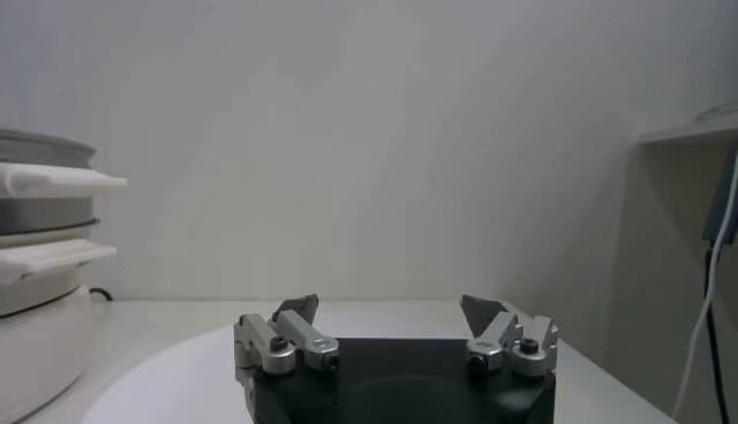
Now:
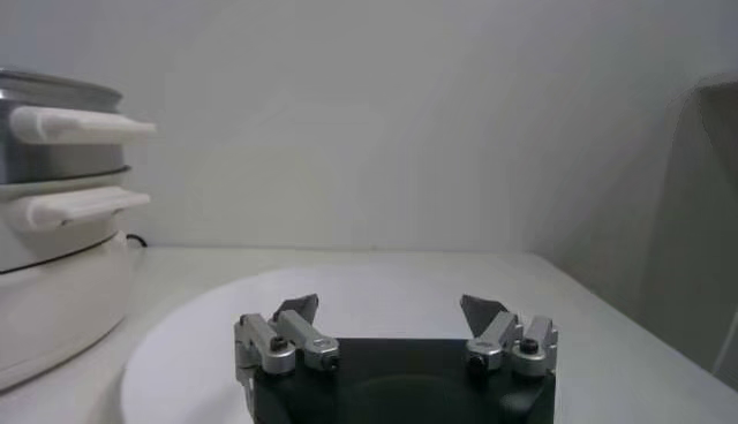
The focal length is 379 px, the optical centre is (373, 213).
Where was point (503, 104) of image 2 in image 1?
[466, 157]
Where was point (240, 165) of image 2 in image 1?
[213, 216]
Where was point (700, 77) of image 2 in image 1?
[639, 134]
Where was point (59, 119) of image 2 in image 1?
[29, 174]
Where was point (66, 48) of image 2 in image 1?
[43, 104]
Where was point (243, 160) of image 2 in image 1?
[216, 211]
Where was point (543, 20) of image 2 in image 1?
[498, 83]
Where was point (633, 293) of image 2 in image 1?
[601, 336]
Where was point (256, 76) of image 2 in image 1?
[232, 131]
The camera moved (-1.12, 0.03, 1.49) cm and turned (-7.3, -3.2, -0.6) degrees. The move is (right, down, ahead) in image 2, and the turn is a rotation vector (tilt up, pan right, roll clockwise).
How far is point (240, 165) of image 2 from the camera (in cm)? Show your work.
In image 1: (213, 216)
Lens distortion: small
Without the rotation = (213, 216) rotated by (7.3, 3.2, 0.6) degrees = (237, 166)
Disparity in x = 237 − 240 = -3 px, too small to triangulate
Depth by eye ≈ 60.0 cm
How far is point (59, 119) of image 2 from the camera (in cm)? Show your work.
In image 1: (29, 174)
Lens distortion: small
Without the rotation = (29, 174) rotated by (7.3, 3.2, 0.6) degrees = (60, 124)
Disparity in y = 124 − 119 = 5 px, too small to triangulate
Depth by eye ≈ 24.7 cm
